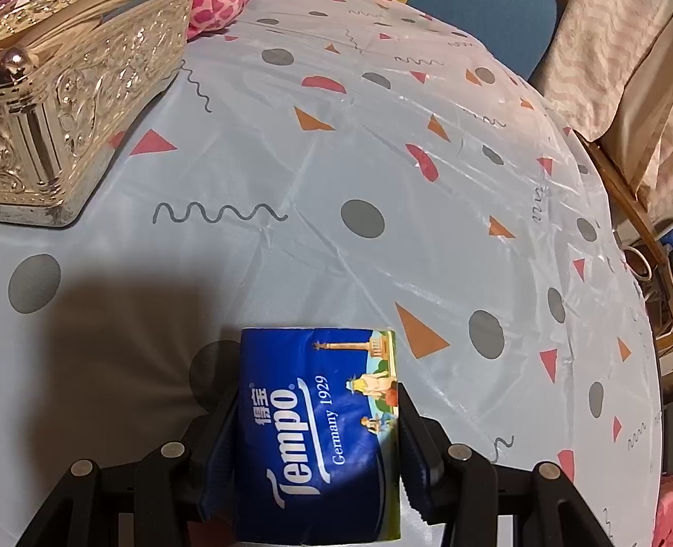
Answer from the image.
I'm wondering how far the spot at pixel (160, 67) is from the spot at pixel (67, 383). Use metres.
About 0.185 m, straight-line.
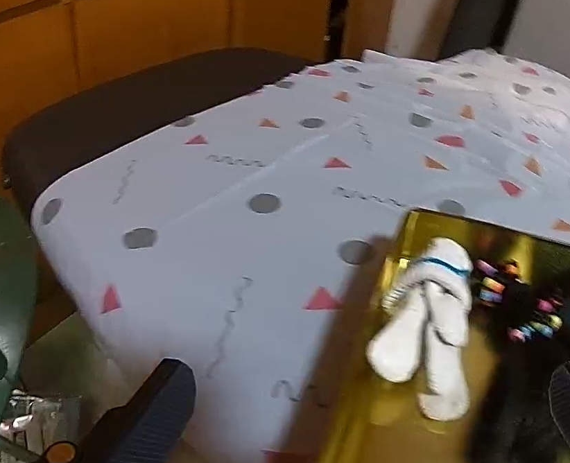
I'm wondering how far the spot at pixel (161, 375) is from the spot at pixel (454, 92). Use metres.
About 0.659 m, straight-line.
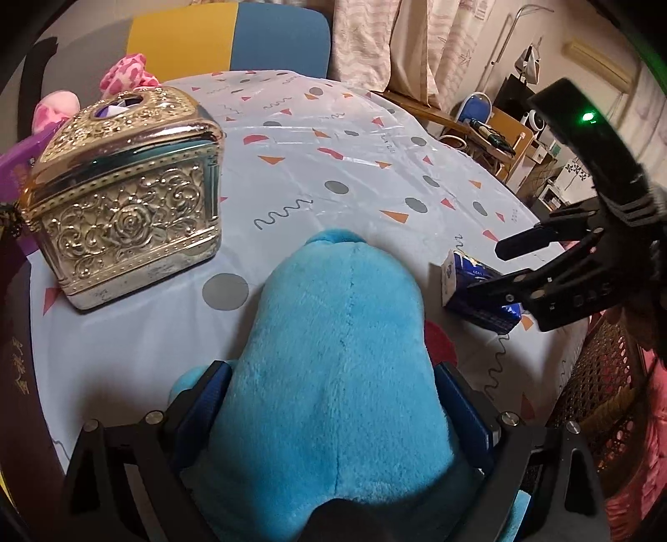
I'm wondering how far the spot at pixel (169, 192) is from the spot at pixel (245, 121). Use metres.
About 0.332 m, straight-line.
